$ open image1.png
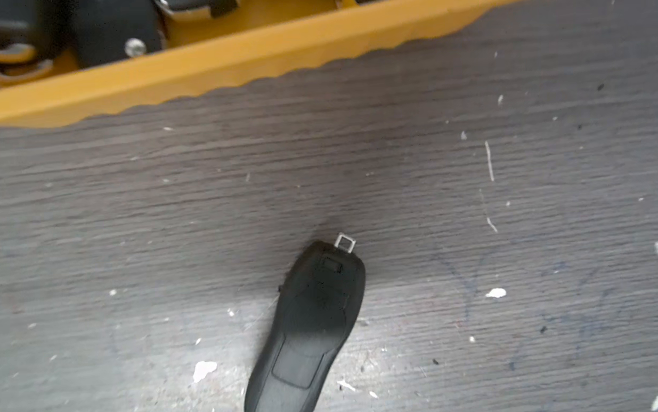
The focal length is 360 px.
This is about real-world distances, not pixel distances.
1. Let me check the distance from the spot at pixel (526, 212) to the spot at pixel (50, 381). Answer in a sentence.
Measured in 3D, the distance from the spot at pixel (526, 212) to the spot at pixel (50, 381) is 9 inches.
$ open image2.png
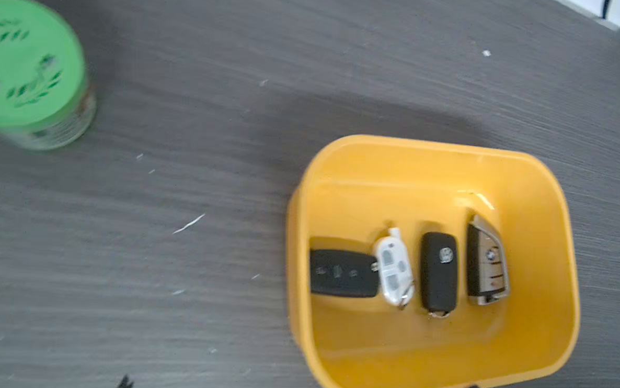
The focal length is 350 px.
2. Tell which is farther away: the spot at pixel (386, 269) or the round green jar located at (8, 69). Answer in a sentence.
Checking the spot at pixel (386, 269) against the round green jar located at (8, 69), the farther from the camera turns out to be the spot at pixel (386, 269).
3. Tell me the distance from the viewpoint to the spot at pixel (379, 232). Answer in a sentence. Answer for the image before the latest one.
The camera's distance to the spot at pixel (379, 232) comes out to 6 inches.
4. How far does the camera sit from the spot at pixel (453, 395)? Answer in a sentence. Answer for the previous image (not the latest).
The camera is separated from the spot at pixel (453, 395) by 6 inches.
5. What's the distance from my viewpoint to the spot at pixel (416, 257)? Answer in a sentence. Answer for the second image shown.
Relative to the camera, the spot at pixel (416, 257) sits at a depth of 12 inches.
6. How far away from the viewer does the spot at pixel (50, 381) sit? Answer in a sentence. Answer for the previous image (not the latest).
Looking through the camera, the spot at pixel (50, 381) is about 6 inches away.
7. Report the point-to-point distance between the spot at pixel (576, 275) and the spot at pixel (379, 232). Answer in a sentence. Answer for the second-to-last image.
Going straight from the spot at pixel (576, 275) to the spot at pixel (379, 232) covers 4 inches.
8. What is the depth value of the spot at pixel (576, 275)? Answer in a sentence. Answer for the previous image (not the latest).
The spot at pixel (576, 275) appears at a camera distance of 6 inches.
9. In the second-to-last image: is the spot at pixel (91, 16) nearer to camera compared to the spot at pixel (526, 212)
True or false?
True
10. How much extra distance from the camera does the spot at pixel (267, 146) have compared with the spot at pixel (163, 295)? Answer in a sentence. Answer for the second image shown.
Behind the spot at pixel (163, 295), at a greater camera distance, sits the spot at pixel (267, 146), by 2 inches.
